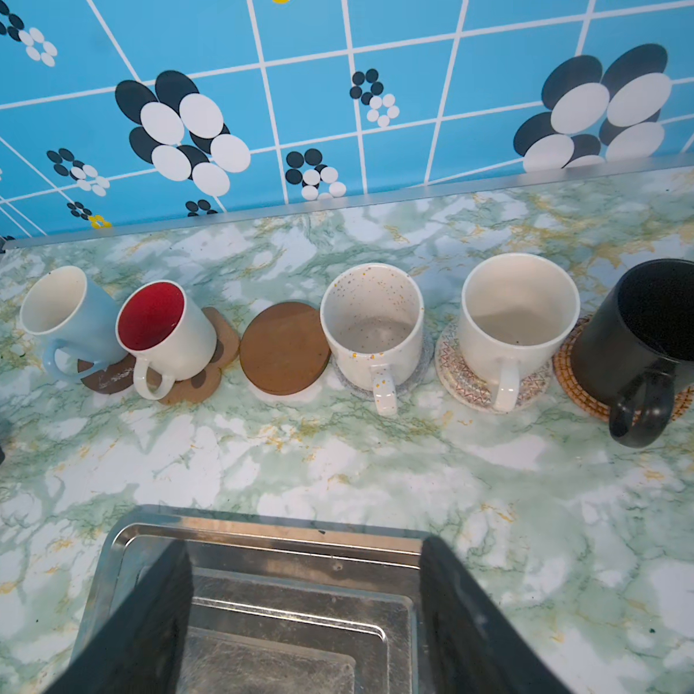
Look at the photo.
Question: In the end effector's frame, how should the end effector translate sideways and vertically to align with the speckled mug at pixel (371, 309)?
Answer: Aligning the claw with the speckled mug at pixel (371, 309) in the gripper's own frame takes 3.1 in to the right and 2.8 in down.

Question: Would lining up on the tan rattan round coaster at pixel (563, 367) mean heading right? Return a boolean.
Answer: True

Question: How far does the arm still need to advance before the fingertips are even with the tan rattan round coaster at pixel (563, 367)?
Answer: I'd say 10.3 in.

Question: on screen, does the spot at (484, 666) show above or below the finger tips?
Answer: In the photo, the spot at (484, 666) is below the finger tips.

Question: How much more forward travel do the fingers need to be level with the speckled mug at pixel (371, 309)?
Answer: Around 12.7 in to go.

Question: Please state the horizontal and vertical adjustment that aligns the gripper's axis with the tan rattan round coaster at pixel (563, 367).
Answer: You'd move 10.0 in to the right and 4.0 in down.

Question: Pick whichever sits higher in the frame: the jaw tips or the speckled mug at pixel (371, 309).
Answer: In the frame, the speckled mug at pixel (371, 309) appears higher than the jaw tips.

